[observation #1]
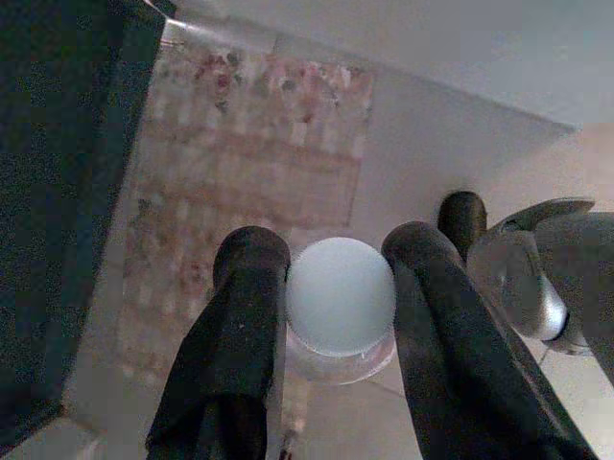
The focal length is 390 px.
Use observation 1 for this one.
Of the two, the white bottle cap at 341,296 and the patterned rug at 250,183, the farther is the patterned rug.
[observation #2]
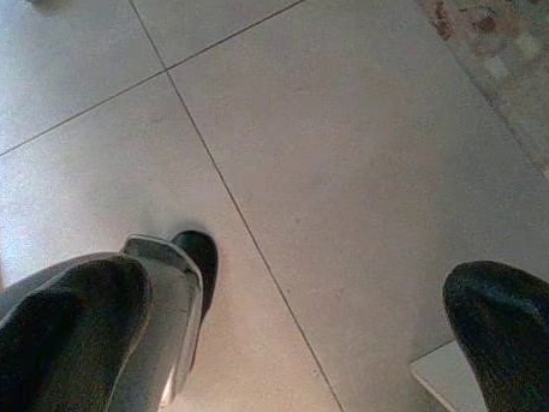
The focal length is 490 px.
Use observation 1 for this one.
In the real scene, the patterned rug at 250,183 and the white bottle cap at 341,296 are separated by 23.5 inches, point to point.
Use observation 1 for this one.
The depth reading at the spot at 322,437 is 26.9 inches.
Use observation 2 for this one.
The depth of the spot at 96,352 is 3.1 inches.
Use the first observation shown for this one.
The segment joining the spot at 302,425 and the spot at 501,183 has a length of 20.7 inches.
